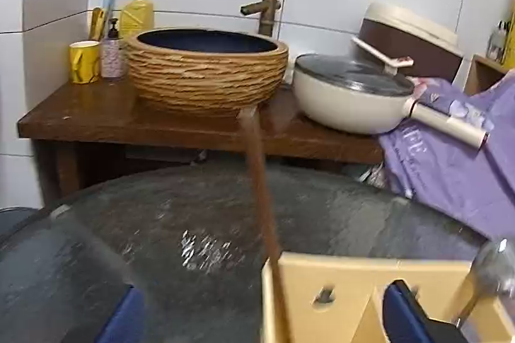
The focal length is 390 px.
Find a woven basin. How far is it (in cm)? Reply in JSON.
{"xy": [179, 68], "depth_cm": 71.4}
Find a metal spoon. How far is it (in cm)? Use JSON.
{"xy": [505, 267], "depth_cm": 20.3}
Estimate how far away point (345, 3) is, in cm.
107.0
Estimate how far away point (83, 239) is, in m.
0.427
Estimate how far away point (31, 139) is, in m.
0.712
